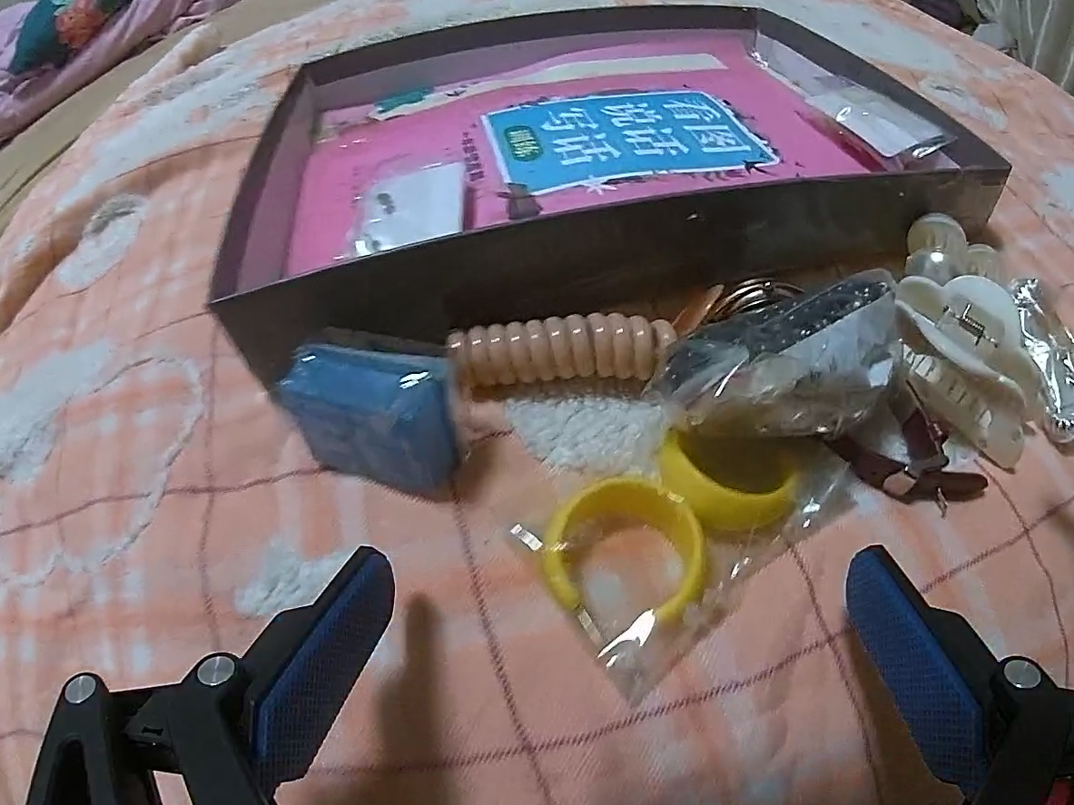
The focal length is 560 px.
Q: I'm trying to figure out the layout here. Is the plastic packet at [801, 367] on the left or the right of the small blue box at [372, 416] in the photo? Format: JSON
A: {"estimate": "right"}
Q: Is the plastic packet at [801, 367] too big across to fit between gripper fingers set to 0.08 m? Format: JSON
A: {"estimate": false}
